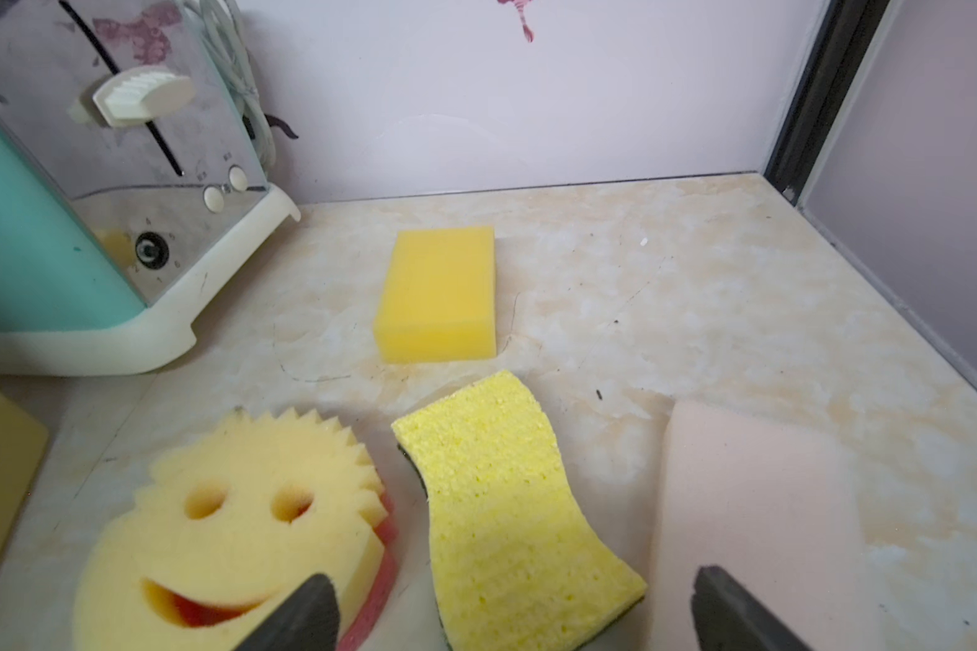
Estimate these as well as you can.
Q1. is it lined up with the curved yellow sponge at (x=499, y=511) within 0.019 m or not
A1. No

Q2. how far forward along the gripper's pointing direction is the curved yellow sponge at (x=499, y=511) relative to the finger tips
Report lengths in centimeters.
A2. Roughly 6.4 cm ahead of the tips.

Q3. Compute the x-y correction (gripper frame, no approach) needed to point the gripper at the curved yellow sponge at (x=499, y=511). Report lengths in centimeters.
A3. The gripper should go 0.8 cm left and 4.0 cm down.

